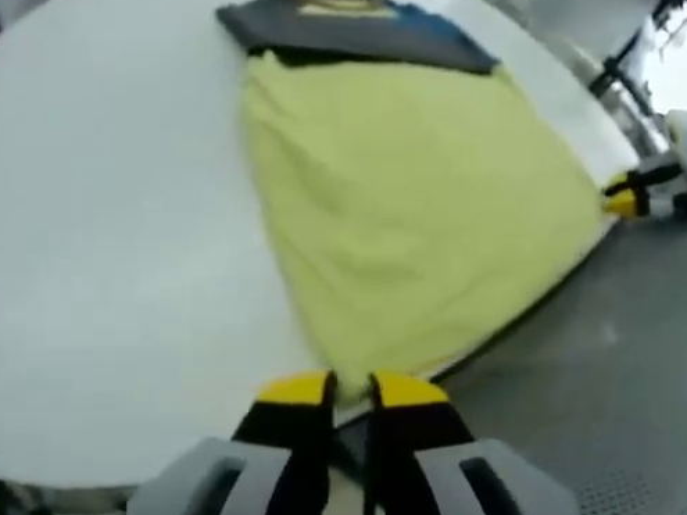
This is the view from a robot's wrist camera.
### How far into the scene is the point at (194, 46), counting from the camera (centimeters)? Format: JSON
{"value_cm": 19.9}

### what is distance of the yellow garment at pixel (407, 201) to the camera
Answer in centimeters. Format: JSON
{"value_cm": 17.1}

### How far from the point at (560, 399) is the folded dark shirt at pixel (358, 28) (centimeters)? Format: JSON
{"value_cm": 40.0}

